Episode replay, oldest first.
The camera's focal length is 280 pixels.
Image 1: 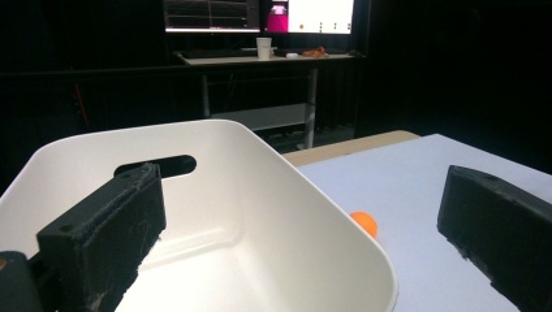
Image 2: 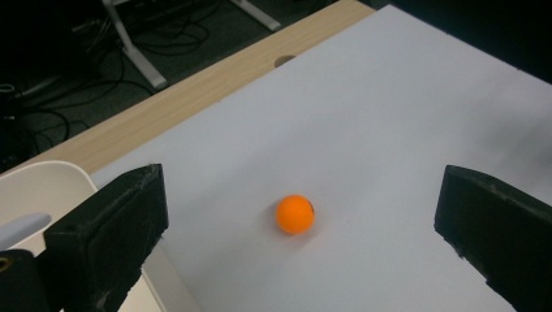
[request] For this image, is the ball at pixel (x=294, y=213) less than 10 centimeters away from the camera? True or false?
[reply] false
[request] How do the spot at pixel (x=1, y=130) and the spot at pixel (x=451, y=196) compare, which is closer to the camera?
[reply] spot at pixel (x=451, y=196)
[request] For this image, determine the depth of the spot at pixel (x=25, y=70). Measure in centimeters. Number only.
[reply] 126.0
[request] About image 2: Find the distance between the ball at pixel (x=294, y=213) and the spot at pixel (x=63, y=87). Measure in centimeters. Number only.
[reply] 169.4
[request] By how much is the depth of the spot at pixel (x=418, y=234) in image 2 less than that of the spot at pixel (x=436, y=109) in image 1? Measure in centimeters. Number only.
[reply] 99.5
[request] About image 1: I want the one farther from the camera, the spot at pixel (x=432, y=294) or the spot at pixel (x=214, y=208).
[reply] spot at pixel (x=214, y=208)
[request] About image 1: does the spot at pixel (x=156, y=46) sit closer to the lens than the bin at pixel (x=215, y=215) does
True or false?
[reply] false
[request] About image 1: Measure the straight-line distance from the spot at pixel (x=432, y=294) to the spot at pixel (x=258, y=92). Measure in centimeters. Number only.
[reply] 195.5
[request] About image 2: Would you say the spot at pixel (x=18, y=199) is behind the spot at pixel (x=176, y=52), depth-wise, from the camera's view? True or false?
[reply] false
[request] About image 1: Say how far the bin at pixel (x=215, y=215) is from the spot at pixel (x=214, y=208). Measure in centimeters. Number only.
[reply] 1.0
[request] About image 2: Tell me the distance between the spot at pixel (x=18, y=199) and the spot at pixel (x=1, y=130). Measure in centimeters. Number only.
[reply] 149.3
